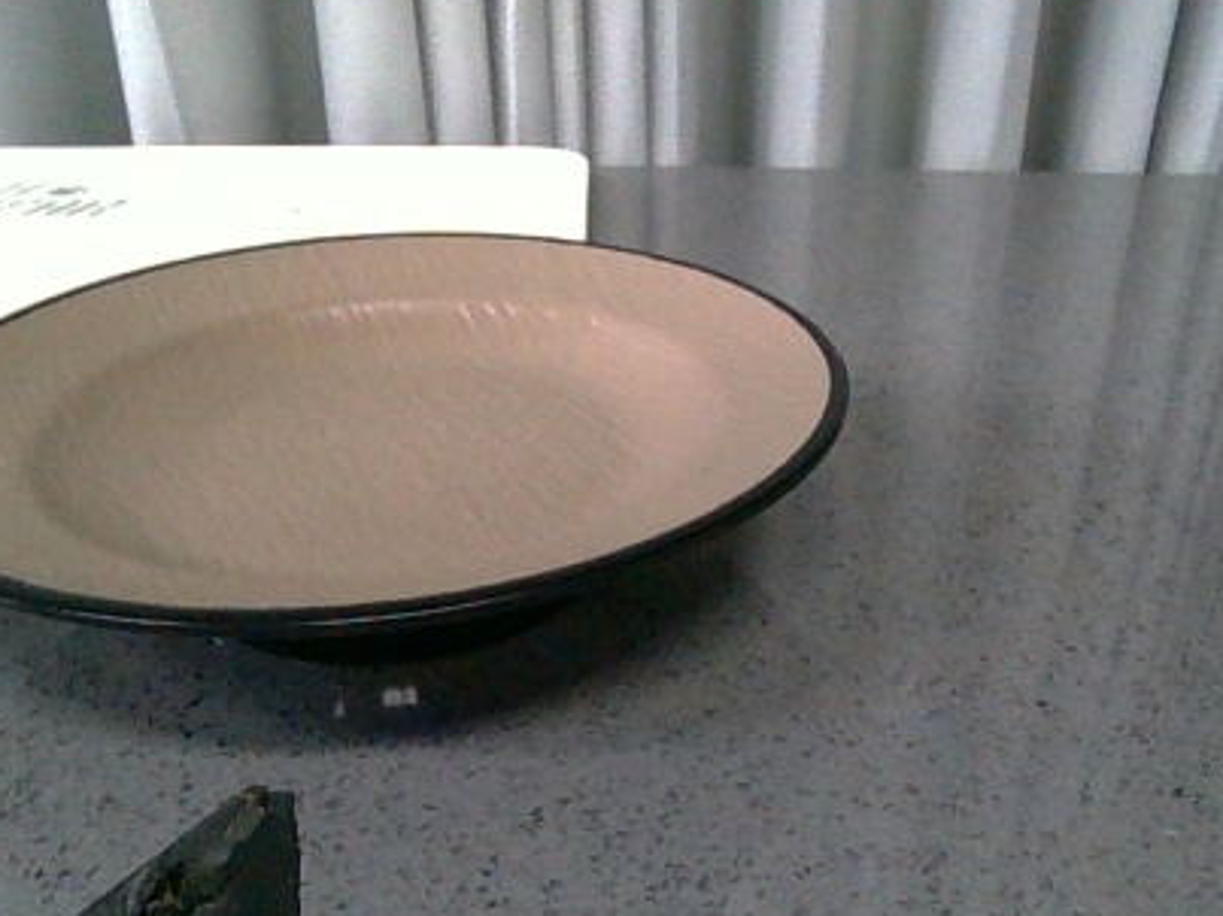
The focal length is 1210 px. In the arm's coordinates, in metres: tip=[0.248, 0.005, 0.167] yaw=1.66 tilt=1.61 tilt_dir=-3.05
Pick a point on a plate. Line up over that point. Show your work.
Plate: at (350, 420)
Spot straight below the gripper: below the picture
Offset right in the picture ≈ -0.096 m
Offset up in the picture ≈ 0.230 m
Picture right, in the arm's axes = (cos(yaw), sin(yaw)) = (cos(1.66), sin(1.66)) = (-0.089, 0.996)
Picture up, in the arm's axes = (-sin(yaw), cos(yaw)) = (-0.996, -0.089)
Move = offset right · picture right + offset up · picture up = -0.096 · (-0.089, 0.996) + 0.230 · (-0.996, -0.089) = (-0.221, -0.116) m
Goal = tip + move = (0.248, 0.005) + (-0.221, -0.116) = (0.027, -0.111) m
Length of the move = √((-0.221)² + (-0.116)²) = 0.250 m
Already lined up (within 0.02 m)? 0.250 ≥ 0.02, so no
